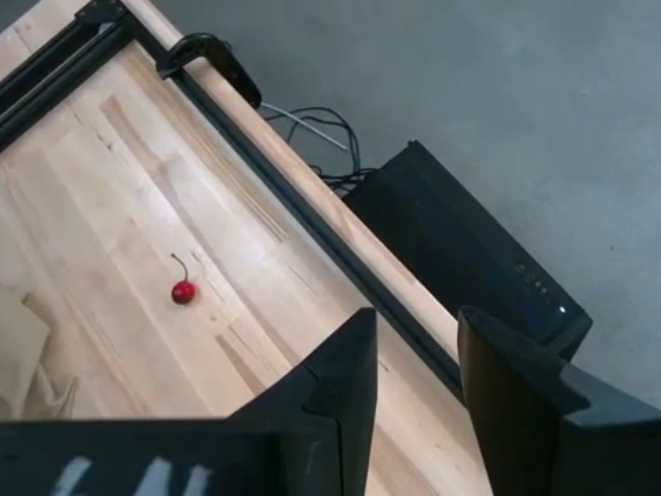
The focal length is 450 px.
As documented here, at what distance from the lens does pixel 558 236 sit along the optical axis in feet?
3.98

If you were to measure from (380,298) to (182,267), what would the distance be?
0.22 meters

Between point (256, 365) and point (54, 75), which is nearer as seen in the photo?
point (256, 365)

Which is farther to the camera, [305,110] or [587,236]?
[305,110]

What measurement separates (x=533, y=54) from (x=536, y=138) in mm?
320

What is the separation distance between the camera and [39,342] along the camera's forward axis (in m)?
0.49

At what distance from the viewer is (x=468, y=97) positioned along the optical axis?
4.703ft

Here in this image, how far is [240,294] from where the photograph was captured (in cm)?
46.5

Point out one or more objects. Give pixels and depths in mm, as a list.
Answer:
- loose cherry (182,291): 475 mm

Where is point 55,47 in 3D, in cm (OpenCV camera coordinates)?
(-36.2, -26.6, 63.0)

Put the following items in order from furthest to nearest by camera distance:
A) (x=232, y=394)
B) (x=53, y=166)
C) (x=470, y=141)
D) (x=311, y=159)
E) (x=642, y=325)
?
(x=311, y=159) > (x=470, y=141) > (x=642, y=325) > (x=53, y=166) > (x=232, y=394)

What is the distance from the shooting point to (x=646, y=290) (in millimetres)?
1101

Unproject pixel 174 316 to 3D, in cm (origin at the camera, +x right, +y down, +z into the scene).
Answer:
(-16.0, 7.0, 48.0)

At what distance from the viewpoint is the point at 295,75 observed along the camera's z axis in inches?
65.62

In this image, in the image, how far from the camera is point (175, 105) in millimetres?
567

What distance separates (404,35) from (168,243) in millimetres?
1390

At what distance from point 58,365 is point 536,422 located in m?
0.55

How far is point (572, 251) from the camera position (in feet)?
3.90
